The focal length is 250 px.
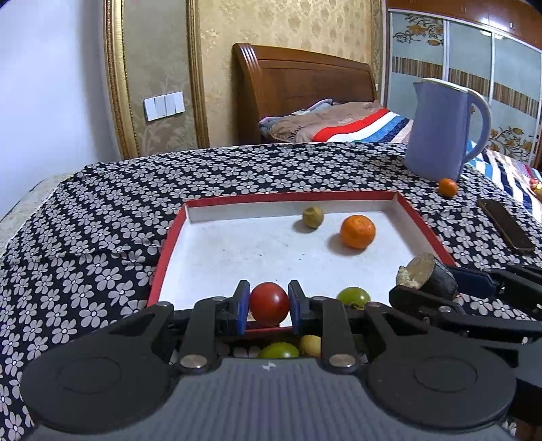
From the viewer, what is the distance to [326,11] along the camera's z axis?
4.554ft

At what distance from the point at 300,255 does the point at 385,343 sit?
0.771 ft

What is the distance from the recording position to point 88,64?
24.44 inches

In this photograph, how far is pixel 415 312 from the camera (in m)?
0.132

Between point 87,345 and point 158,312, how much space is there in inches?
1.35

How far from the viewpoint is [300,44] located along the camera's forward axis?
1.359 metres

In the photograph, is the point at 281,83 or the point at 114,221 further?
the point at 281,83

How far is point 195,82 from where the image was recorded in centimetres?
92.5

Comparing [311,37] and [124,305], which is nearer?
[124,305]

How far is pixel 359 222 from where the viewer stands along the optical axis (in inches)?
11.48

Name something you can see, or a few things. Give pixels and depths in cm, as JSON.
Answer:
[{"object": "red-edged tray", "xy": [166, 258], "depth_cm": 25.8}, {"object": "small brownish fruit", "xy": [312, 217], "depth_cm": 32.3}, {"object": "flowered cloth", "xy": [101, 237], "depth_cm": 33.5}, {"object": "green fruit", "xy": [353, 296], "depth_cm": 21.2}, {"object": "red tomato", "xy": [268, 303], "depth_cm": 13.4}]

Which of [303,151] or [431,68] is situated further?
[431,68]

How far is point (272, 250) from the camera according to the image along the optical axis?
307mm

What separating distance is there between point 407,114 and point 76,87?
3581mm

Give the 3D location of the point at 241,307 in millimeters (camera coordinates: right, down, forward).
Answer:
(-12, 36, 110)

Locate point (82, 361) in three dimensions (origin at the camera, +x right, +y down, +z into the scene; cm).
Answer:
(-5.2, 3.7, 4.9)

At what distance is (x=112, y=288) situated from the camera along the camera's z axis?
25.5cm

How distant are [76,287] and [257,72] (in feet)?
3.970
